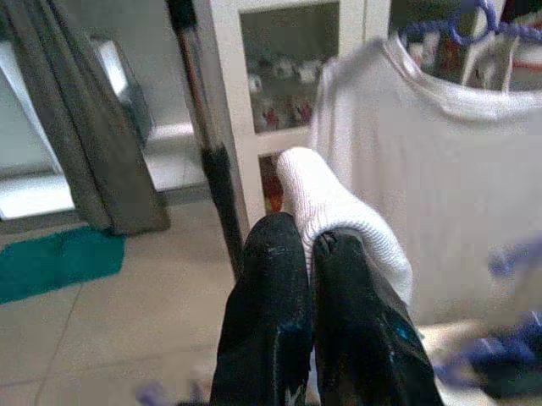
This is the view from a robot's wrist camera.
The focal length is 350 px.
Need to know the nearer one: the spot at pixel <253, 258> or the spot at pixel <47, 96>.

The spot at pixel <253, 258>.

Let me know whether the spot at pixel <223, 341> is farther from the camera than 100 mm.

No.

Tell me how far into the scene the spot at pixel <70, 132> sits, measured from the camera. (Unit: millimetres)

About 1026 mm.

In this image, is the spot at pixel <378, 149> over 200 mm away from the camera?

Yes.

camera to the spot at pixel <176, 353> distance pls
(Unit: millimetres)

About 934 mm.

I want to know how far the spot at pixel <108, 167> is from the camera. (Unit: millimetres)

About 1087 mm.

